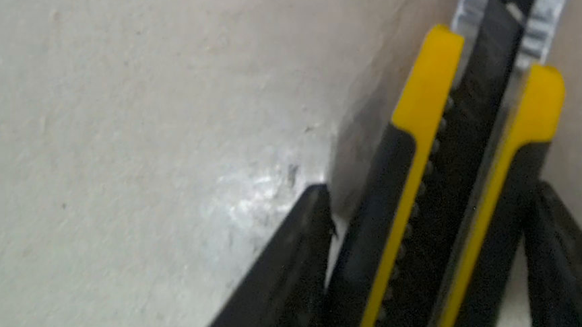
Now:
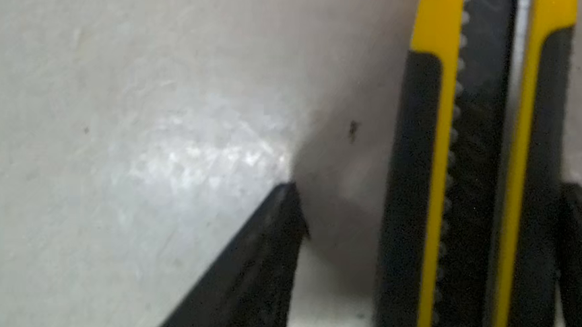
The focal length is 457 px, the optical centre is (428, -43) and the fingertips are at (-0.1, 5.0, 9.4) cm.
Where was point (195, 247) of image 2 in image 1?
[172, 300]
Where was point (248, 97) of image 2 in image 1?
[194, 157]
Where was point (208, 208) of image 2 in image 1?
[177, 263]
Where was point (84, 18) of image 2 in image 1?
[46, 106]
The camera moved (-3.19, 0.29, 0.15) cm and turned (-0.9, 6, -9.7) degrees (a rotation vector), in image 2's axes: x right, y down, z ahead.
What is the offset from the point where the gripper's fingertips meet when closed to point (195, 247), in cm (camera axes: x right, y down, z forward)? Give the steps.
In image 1: (172, 300)
Lens distortion: small
Without the rotation = (172, 300) rotated by (0.9, -6, 9.7) degrees = (50, 259)
Disparity in x = 50 - 195 = -145 px
Pixels from centre = 50 - 428 = -378 px
Depth = (focal length * move right - pixels from centre * move ahead) / disparity = (457 * (-3.19) - (-378) * 0.15) / (-145) = (-1457.83 - (-56.7)) / (-145) = -1401.13 / (-145) = 9.7 cm
Right of the camera ~ -5.0 cm
Down from the camera ~ 5.8 cm
Offset = (right, down, depth) - fingertips = (-5.0, 5.8, 9.7) - (-0.1, 5.0, 9.4) = (-4.9, 0.8, 0.3) cm
Between the fingers? maybe
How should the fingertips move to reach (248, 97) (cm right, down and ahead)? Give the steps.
In image 1: (194, 157)
Lens distortion: small
Without the rotation = (194, 157) rotated by (0.9, -6, 9.7) degrees = (99, 113)
Disparity in x = 99 - 248 = -149 px
Pixels from centre = 99 - 428 = -329 px
Depth = (focal length * move right - pixels from centre * move ahead) / disparity = (457 * (-3.19) - (-329) * 0.15) / (-149) = (-1457.83 - (-49.35)) / (-149) = -1408.48 / (-149) = 9.5 cm
Right of the camera ~ -3.7 cm
Down from the camera ~ 2.7 cm
Offset = (right, down, depth) - fingertips = (-3.7, 2.7, 9.5) - (-0.1, 5.0, 9.4) = (-3.6, -2.3, 0.1) cm
Between the fingers? no
